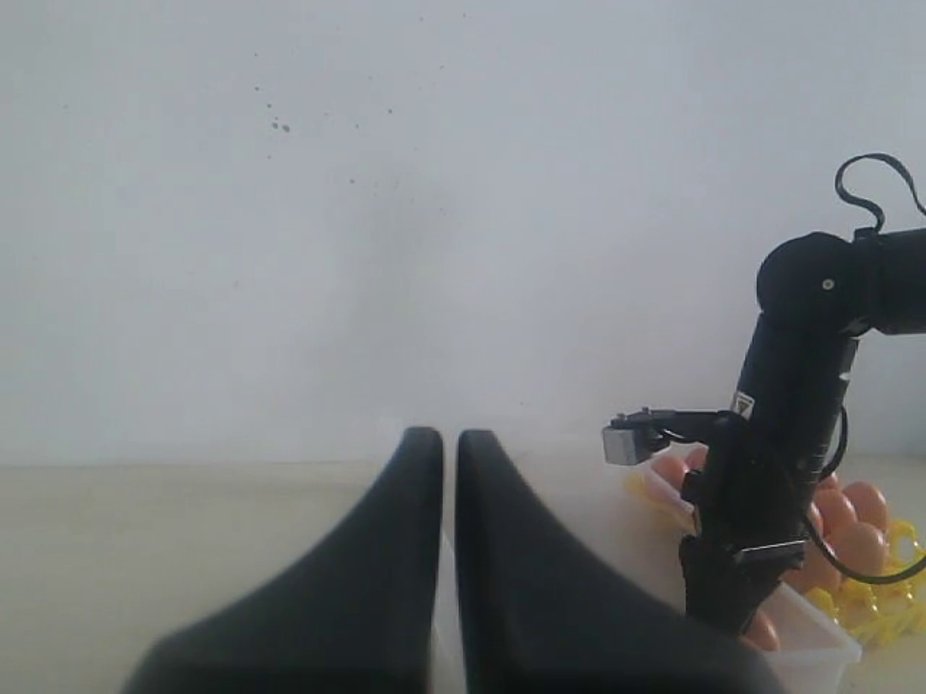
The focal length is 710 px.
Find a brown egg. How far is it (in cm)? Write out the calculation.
Location: (837, 512)
Edges: (828, 489), (840, 527)
Span in the image = √((840 - 828)² + (527 - 489)²) = 40 px
Real span ≈ 3.0 cm
Distance from the camera = focal length · real span / span in the image = 710 · 3.0 / 40 = 53.2 cm
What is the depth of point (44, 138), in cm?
54.4
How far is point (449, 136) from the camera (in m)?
0.612
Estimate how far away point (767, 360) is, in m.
0.403
